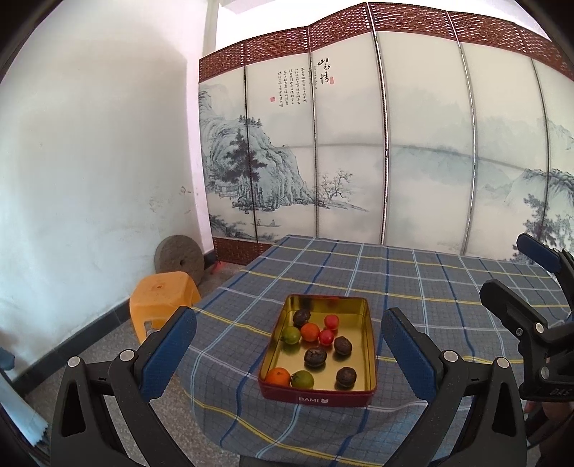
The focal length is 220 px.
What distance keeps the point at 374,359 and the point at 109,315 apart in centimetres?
167.0

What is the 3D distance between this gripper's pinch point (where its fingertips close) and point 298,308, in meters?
0.374

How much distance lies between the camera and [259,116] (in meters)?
1.358

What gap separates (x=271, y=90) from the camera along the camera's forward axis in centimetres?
125.2

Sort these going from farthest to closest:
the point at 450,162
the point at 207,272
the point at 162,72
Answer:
the point at 207,272 > the point at 162,72 > the point at 450,162

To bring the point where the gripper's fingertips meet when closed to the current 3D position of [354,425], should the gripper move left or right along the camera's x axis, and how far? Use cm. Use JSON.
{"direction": "right", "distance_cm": 9.7}

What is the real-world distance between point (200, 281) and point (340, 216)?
1.298 metres

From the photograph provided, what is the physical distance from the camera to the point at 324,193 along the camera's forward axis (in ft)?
4.483

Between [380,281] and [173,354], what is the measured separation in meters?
0.603

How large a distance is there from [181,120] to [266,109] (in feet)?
2.562

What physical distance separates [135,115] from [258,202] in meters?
1.192

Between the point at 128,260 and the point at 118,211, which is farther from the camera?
the point at 128,260

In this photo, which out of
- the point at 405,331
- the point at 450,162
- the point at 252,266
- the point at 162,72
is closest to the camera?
the point at 405,331

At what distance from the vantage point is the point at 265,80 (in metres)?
1.232

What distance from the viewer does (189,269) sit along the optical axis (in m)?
1.703

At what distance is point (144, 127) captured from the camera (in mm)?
1208

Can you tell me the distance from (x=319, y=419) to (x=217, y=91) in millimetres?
1952

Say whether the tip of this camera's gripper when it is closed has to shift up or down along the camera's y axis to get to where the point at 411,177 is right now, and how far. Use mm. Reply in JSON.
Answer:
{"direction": "up", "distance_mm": 363}

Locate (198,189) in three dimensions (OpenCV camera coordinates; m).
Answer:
(-0.788, -0.475, 1.794)

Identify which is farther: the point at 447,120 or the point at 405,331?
the point at 447,120

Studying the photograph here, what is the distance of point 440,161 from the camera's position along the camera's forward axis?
2.802ft

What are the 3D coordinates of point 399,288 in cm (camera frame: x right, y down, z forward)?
(30.9, 12.5, 54.8)

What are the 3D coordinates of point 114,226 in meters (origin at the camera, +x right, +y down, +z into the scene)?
(-1.185, -0.114, 1.171)

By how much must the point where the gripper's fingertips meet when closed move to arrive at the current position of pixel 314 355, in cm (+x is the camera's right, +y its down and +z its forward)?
(4.6, 15.8, 21.2)

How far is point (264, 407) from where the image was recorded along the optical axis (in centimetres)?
28.9

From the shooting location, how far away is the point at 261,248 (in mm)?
1761

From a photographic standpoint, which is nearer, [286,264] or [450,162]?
[286,264]
